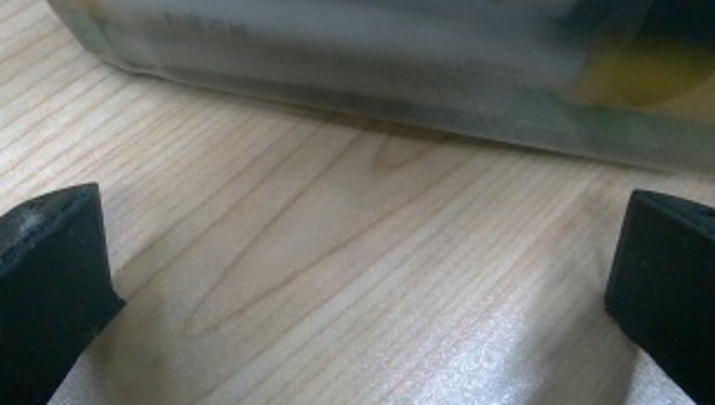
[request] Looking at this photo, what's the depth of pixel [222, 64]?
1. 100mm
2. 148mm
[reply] 1. 100mm
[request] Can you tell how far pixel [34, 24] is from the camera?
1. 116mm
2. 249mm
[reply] 1. 116mm
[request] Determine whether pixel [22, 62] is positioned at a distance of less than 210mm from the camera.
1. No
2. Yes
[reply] 2. Yes
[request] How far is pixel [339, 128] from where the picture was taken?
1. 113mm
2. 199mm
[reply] 1. 113mm
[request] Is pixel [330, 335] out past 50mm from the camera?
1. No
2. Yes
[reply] 2. Yes
